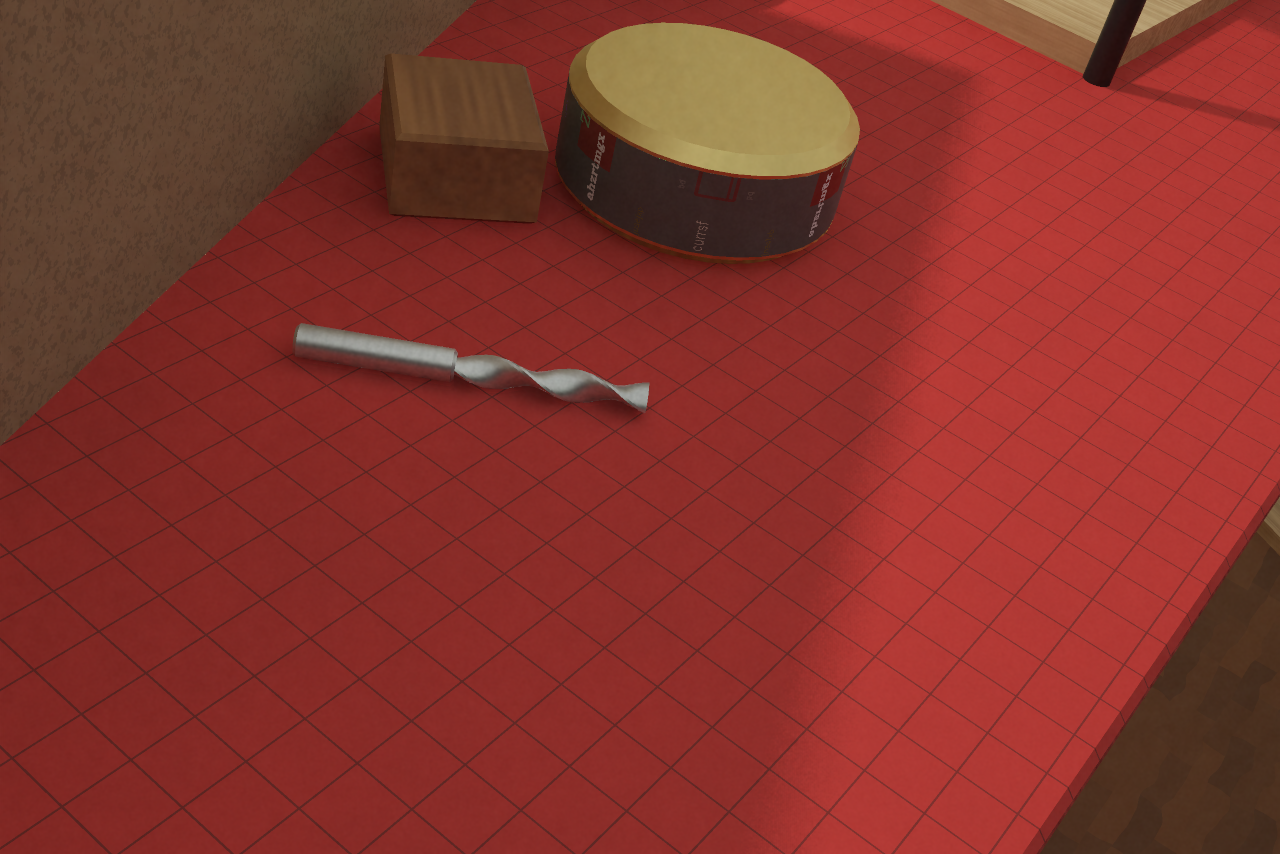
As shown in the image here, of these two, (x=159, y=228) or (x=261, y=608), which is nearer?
(x=261, y=608)

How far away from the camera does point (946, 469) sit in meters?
0.352

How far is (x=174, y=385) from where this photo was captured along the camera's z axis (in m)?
0.322

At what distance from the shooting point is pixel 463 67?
410 mm

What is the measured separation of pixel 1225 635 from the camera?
138.6cm

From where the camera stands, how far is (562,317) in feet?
1.215

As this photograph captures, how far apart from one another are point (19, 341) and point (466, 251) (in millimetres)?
126

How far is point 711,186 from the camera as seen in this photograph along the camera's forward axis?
1.257ft

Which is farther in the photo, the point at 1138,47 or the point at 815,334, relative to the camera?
the point at 1138,47

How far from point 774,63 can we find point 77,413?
0.226 m

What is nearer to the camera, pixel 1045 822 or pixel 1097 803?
pixel 1045 822

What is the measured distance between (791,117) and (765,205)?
0.031 metres

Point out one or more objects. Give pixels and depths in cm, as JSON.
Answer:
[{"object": "block", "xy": [461, 140], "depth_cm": 37.9}]

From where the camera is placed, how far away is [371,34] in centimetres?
42.1

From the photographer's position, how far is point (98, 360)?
324 millimetres

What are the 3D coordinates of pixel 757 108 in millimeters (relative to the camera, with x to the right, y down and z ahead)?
(33, -89, 404)

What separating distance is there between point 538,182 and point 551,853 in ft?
0.656

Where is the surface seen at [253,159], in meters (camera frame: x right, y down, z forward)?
(-0.099, -0.069, 0.371)
